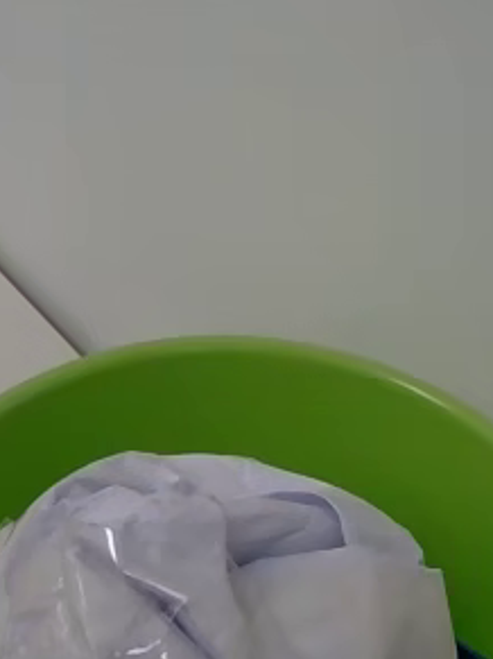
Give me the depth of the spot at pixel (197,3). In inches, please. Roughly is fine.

It's about 12 in away.

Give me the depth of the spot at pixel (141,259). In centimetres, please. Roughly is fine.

About 43 cm from the camera.

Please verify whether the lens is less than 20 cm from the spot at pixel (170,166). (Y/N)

N.

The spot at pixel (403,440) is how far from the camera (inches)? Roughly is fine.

The depth is 9 in.

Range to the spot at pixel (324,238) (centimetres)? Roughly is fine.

It's roughly 32 cm from the lens.

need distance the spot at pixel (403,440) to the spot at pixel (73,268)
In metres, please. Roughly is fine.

Looks like 0.30 m.

